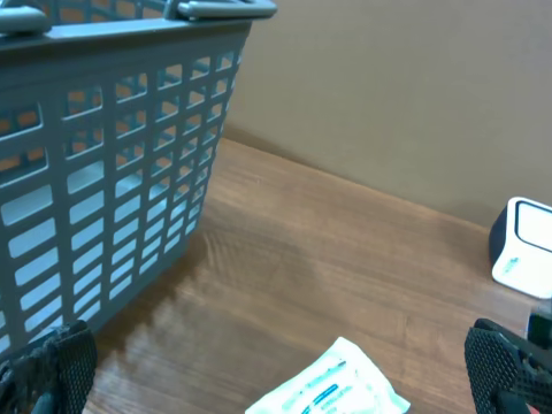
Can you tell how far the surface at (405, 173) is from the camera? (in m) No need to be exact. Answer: The z-distance from the camera to the surface at (405, 173) is 0.65 m.
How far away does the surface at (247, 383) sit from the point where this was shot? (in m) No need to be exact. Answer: Measured from the camera, the surface at (247, 383) is 0.33 m away.
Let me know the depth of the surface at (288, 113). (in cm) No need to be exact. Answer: Relative to the camera, the surface at (288, 113) sits at a depth of 67 cm.
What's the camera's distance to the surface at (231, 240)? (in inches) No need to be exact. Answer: From the lens, the surface at (231, 240) is about 19 in away.
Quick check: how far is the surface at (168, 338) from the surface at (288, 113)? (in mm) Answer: The vector from the surface at (168, 338) to the surface at (288, 113) has a length of 444 mm.
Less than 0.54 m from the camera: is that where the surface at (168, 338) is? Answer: yes
